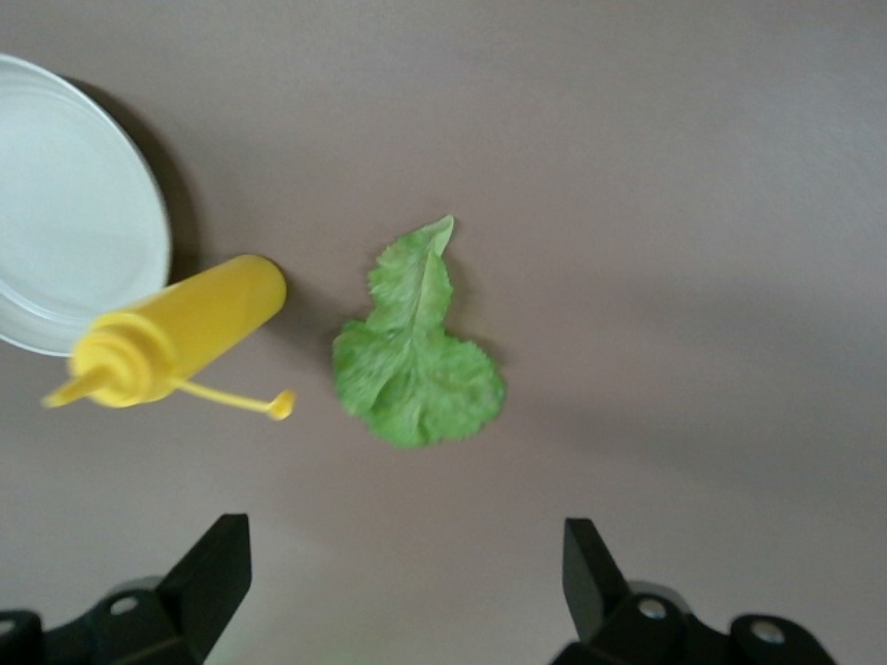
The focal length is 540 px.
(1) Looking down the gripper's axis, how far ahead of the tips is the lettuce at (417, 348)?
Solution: roughly 0.207 m
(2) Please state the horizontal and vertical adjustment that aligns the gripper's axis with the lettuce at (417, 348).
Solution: 0.007 m left / 0.027 m up
